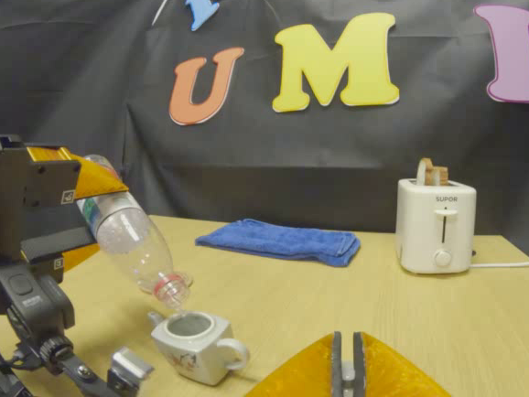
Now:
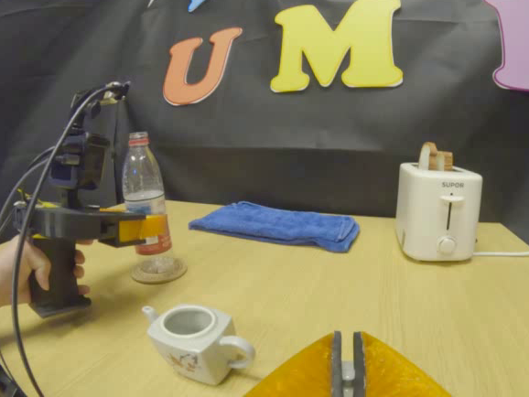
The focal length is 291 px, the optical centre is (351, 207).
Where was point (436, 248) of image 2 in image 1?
[432, 261]
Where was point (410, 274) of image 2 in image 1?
[407, 287]
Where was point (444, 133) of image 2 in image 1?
[441, 148]
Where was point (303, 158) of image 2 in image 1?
[305, 176]
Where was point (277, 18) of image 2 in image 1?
[277, 38]
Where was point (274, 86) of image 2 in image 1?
[275, 106]
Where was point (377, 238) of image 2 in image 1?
[377, 252]
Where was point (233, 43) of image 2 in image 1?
[236, 63]
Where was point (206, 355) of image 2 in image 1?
[204, 355]
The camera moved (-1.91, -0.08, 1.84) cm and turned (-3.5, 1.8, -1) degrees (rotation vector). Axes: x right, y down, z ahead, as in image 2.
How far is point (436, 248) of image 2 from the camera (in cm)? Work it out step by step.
In image 1: (432, 261)
Lens distortion: too large to triangulate
Estimated depth ≈ 45.8 cm
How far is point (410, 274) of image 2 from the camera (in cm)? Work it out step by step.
In image 1: (407, 287)
Lens distortion: too large to triangulate
Estimated depth ≈ 42.8 cm
